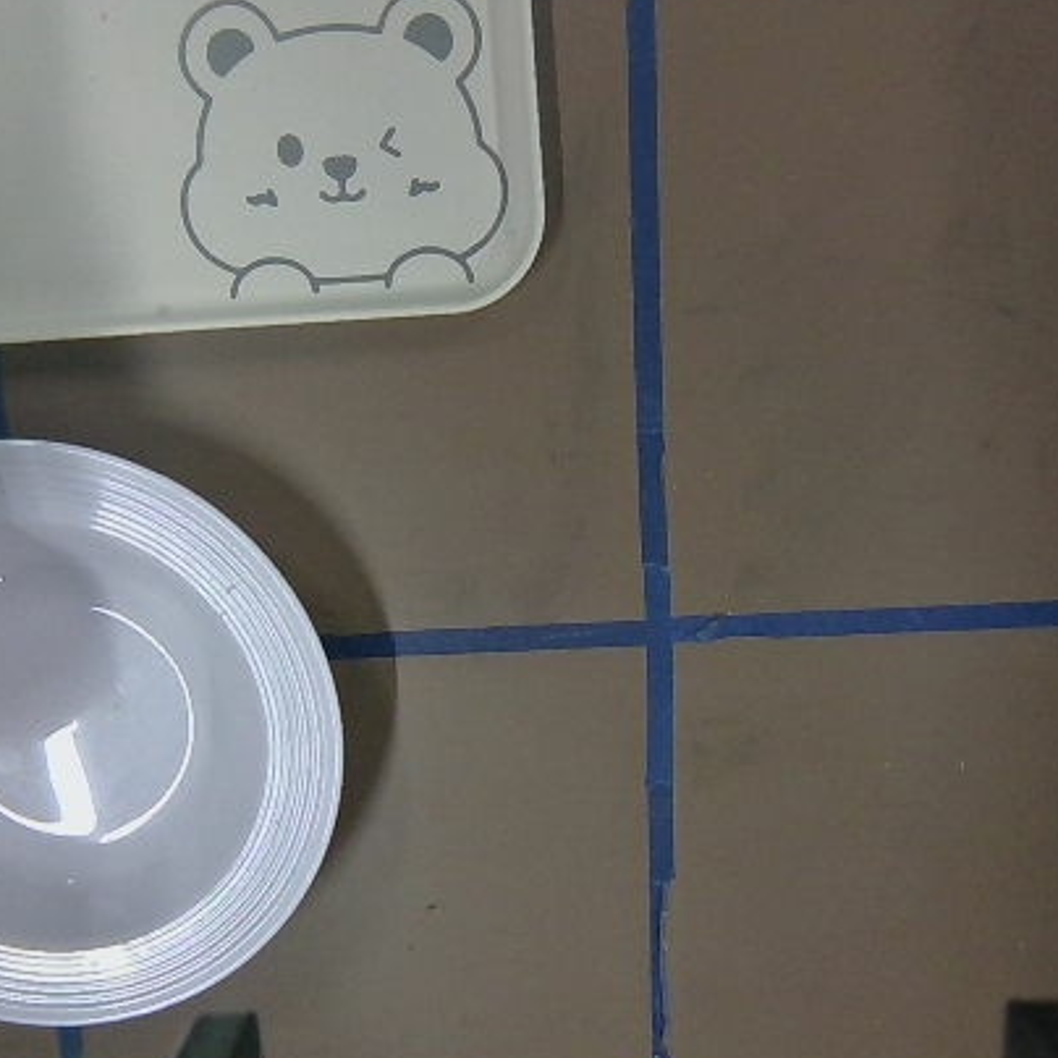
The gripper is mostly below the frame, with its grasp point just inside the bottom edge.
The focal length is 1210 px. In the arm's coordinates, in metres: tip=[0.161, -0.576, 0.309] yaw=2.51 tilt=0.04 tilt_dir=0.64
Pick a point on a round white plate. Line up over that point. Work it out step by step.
Round white plate: pixel (90, 674)
Spot straight below the gripper: (579, 638)
Gap right in the picture ≈ -0.188 m
Gap up in the picture ≈ -0.011 m
Picture right, in the arm's axes = (cos(yaw), sin(yaw)) = (cos(2.51), sin(2.51)) = (-0.807, 0.590)
Picture up, in the arm's axes = (-sin(yaw), cos(yaw)) = (-0.590, -0.807)
Move = gap right × picture right + gap up × picture up = -0.188 × (-0.807, 0.590) + (-0.011) × (-0.590, -0.807) = (0.158, -0.102) m
Target = tip + move = (0.161, -0.576) + (0.158, -0.102) = (0.319, -0.678) m
Distance to move = √(0.158² + (-0.102)²) = 0.188 m
Lined up already (within 0.02 m)? 0.188 ≥ 0.02, so no
